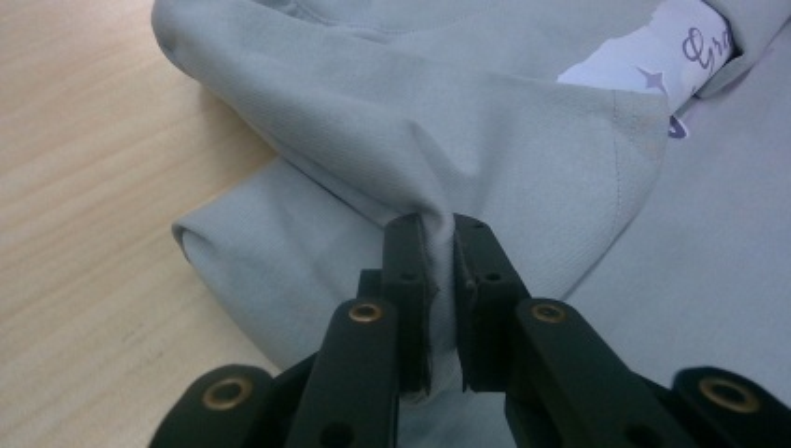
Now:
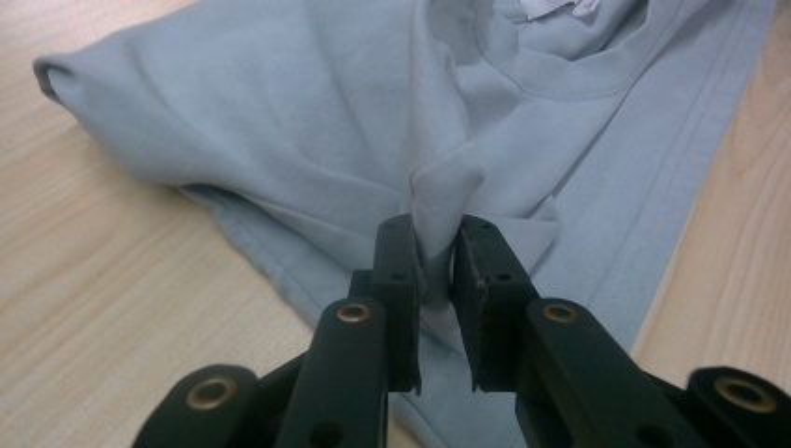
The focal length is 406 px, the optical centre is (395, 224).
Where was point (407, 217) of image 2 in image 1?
moved
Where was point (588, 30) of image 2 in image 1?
out of view
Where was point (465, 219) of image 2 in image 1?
moved
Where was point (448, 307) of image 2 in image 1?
moved
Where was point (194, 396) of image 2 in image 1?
on the gripper
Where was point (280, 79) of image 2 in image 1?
hidden
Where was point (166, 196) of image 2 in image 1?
hidden
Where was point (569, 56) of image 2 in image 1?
out of view
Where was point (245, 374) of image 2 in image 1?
on the gripper
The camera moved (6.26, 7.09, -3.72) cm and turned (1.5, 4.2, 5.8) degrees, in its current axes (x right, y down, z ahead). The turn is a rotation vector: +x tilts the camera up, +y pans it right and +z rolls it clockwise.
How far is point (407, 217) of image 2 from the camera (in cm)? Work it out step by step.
Same point in image 1: it moved, so can't triangulate
Depth ≈ 11.8 cm
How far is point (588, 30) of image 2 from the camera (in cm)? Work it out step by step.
Same point in image 1: out of view, so can't triangulate
Depth ≈ 20.2 cm
